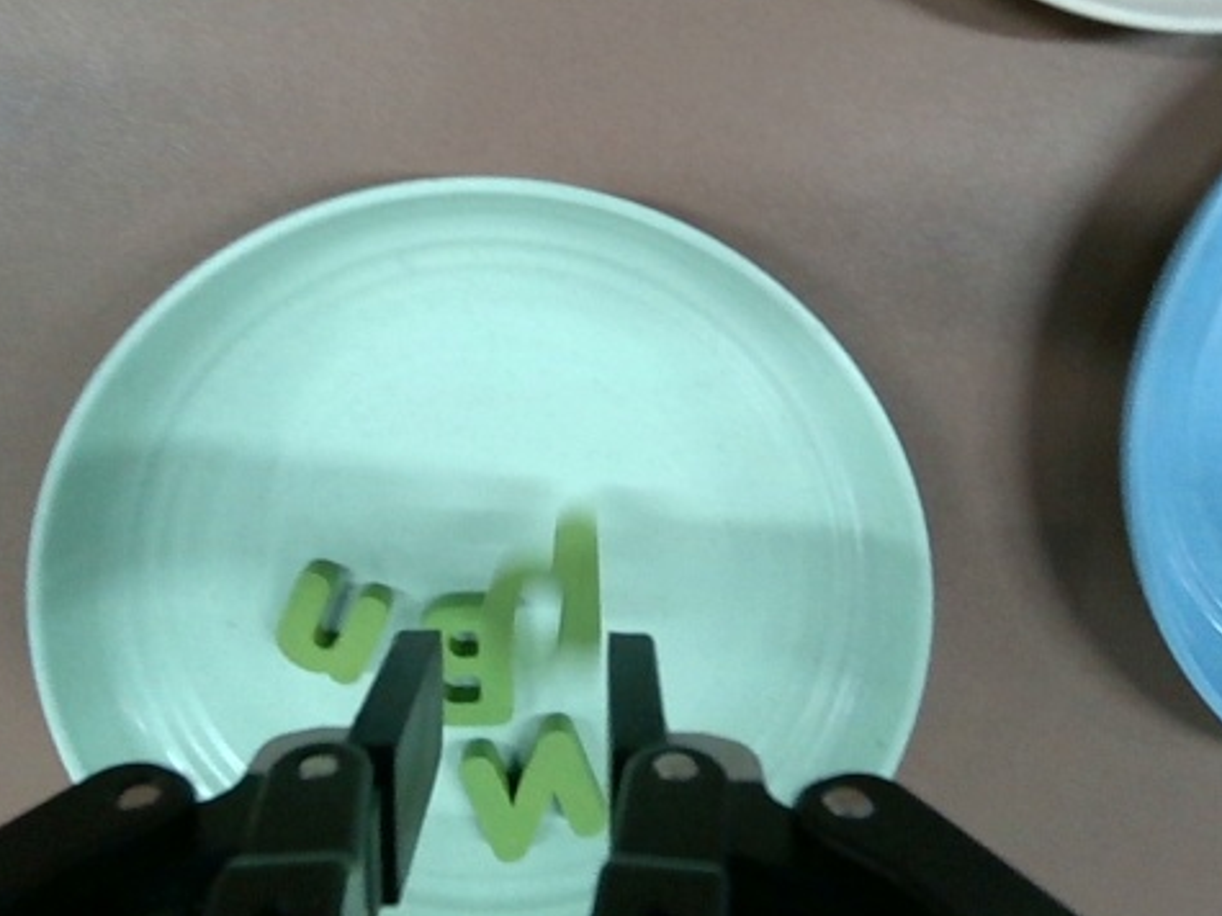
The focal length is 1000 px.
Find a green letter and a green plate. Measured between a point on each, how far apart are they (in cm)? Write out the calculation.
Green letter: pixel (533, 793), depth ~ 24.1 cm
Green plate: pixel (477, 361), depth ~ 22.9 cm
Gap across the image ~ 10.6 cm
Depth gap = 24.1 - 22.9 = 1.2 cm
Straight-line distance = sqrt(gap across the image**2 + depth gap**2) = sqrt(10.6**2 + 1.2**2) = 10.7 cm
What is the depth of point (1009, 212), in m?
0.231
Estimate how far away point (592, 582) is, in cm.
23.7
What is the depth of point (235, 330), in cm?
21.5
